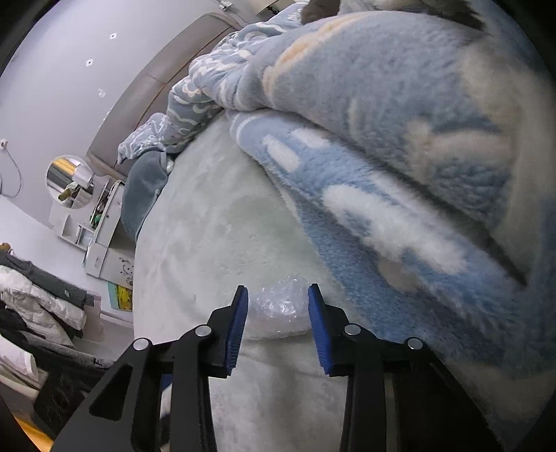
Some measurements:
Question: Check which of the pale grey-green bed cover near (215, 243) and the surface at (133, 300) is farther from the camera. Reply in plain English.
Answer: The surface at (133, 300) is further away.

Question: The surface at (201, 113) to the pale grey-green bed cover near (215, 243), how far? Reply in plain English.
Answer: It comes to 60.9 cm.

Question: depth of the surface at (434, 331)
Reply in plain English.
Answer: Roughly 5.4 cm from the viewpoint.

